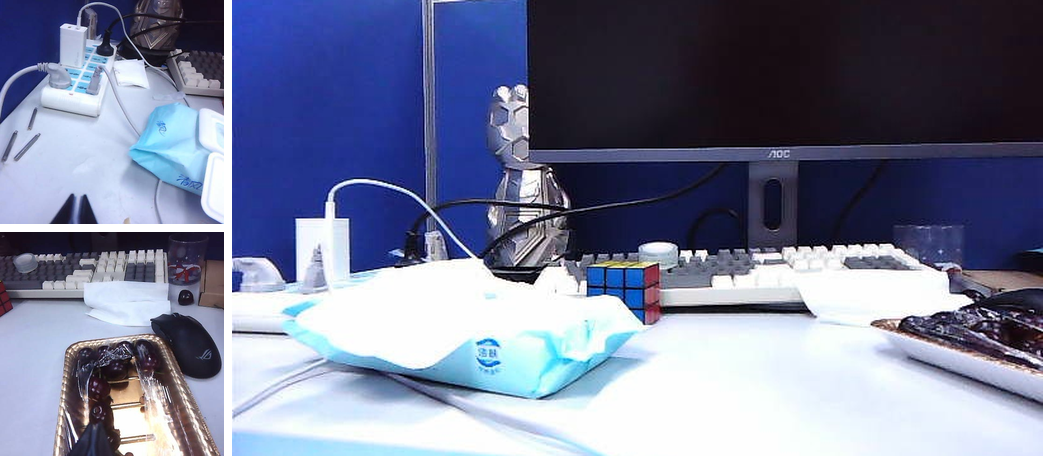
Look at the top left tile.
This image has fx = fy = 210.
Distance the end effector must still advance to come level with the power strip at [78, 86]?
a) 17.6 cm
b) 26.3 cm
b)
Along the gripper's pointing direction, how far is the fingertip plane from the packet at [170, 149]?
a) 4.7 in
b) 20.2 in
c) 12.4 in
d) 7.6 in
a)
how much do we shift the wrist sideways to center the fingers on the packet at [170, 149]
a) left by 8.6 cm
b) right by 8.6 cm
b)
